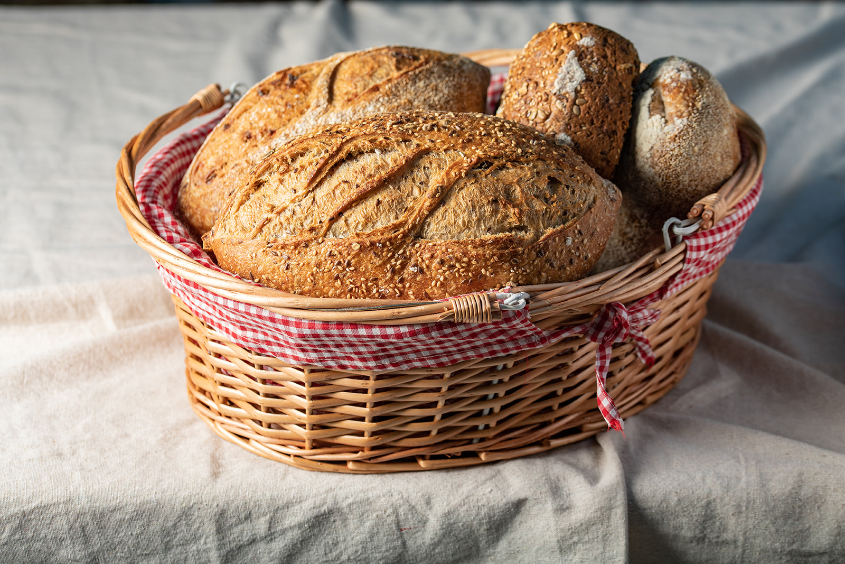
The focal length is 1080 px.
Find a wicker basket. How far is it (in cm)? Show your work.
Position in the image: (431, 395)
Edge pixels: (188, 364), (695, 339)
Apparent span = sqrt((695 - 188)^2 + (364 - 339)^2) = 508 px
Actual span: about 34.0 cm
Depth = focal length * actual span / apparent span = 1080 * 34.0 / 508 = 72.3 cm
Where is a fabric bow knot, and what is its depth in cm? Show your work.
Position in the image: (612, 333)
Edge pixels: (604, 419), (625, 306)
Apparent span = sqrt((625 - 604)^2 + (419 - 306)^2) = 115 px
Actual span: about 7.5 cm
Depth = focal length * actual span / apparent span = 1080 * 7.5 / 115 = 70.4 cm
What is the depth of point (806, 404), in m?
0.835
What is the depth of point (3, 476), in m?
0.718
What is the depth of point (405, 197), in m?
0.699
